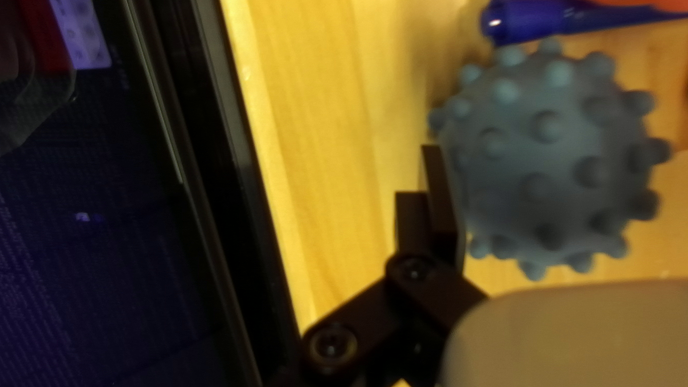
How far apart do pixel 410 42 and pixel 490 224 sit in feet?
0.249

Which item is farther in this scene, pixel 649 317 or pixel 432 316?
pixel 432 316

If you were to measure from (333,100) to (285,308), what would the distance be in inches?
3.55

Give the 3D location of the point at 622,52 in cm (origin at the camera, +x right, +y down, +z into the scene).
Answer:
(11.4, -5.8, 20.8)

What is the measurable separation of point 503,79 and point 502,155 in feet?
0.073

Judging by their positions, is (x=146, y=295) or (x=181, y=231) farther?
(x=146, y=295)

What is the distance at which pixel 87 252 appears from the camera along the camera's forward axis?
0.668ft

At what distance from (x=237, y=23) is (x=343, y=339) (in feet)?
0.399

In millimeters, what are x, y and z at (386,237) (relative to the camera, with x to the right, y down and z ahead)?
(18, 18, 220)

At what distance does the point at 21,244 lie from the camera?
21.4 cm

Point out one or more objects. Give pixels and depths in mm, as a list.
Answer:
- blue-grey knobbly ball [549,159]: 144 mm
- dark screen [49,204]: 197 mm

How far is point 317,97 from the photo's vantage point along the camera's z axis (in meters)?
0.191

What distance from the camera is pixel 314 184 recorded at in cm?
20.4

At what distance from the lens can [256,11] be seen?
0.175 meters

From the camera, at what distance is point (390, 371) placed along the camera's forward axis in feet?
0.333

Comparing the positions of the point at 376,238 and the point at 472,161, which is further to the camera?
the point at 376,238

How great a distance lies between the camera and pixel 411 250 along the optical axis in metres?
0.109

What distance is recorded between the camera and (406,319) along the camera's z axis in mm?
99
